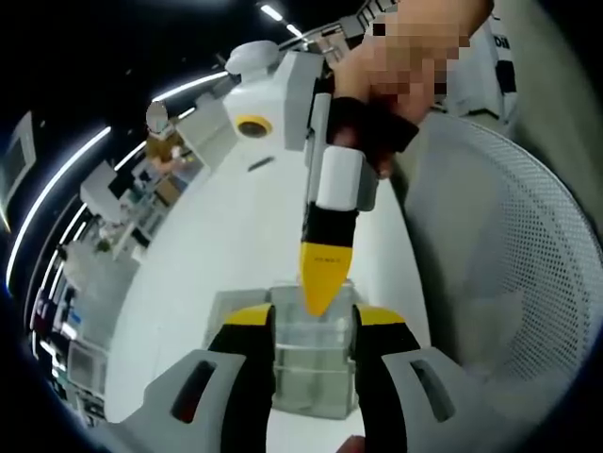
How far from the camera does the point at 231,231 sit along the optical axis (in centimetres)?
49.5

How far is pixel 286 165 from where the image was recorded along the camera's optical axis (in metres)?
0.606

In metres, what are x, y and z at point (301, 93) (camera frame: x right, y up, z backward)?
(-0.006, 0.074, -0.101)

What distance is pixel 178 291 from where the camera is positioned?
1.422 feet

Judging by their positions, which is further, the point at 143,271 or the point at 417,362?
the point at 143,271

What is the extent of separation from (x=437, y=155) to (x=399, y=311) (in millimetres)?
192

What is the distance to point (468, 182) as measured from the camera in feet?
0.513

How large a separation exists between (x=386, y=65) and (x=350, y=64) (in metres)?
0.025

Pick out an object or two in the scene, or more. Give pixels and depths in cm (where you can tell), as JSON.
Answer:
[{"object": "clear fixture", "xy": [314, 363]}, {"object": "white table", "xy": [236, 236], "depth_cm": 47.0}]

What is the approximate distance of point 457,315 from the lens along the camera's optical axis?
16.3 centimetres

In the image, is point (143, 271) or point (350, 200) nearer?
point (350, 200)

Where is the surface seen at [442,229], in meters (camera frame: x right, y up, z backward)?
(0.166, -0.012, -0.212)

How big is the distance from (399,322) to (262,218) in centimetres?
42.2

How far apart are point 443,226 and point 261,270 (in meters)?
0.305

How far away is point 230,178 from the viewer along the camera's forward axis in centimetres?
78.7

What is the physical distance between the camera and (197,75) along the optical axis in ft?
10.375

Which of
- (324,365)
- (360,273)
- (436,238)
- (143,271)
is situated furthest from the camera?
(143,271)

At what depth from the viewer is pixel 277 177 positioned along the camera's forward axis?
577 mm
